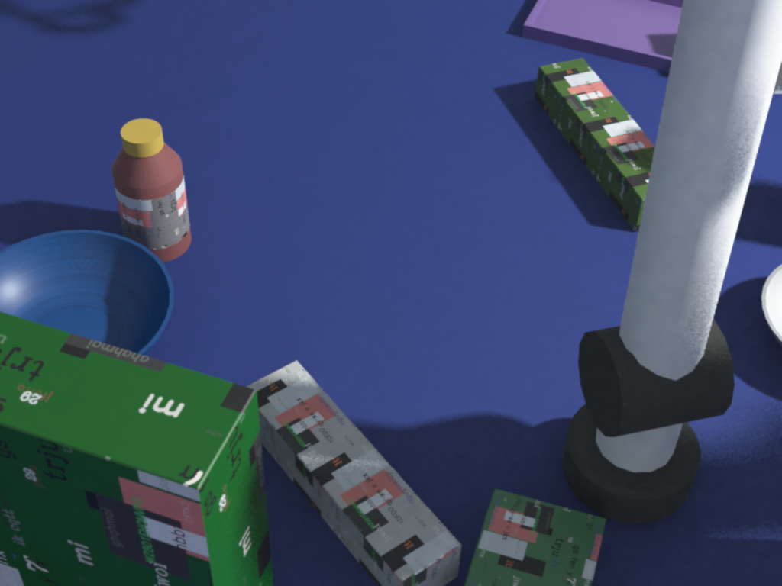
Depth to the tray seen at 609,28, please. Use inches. 46.7 inches.
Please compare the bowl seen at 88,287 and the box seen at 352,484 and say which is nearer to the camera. The box.
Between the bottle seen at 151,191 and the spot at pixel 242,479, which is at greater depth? The bottle seen at 151,191.
